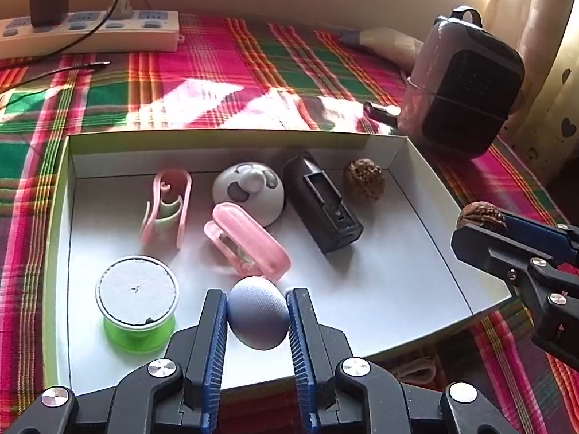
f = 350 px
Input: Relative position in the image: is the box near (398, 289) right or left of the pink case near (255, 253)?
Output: right
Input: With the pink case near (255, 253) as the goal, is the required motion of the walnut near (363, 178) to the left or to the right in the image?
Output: left
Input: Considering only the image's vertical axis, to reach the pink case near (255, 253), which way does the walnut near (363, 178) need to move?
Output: down
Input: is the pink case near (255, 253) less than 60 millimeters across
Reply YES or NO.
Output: YES
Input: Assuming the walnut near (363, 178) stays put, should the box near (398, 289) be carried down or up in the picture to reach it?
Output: up
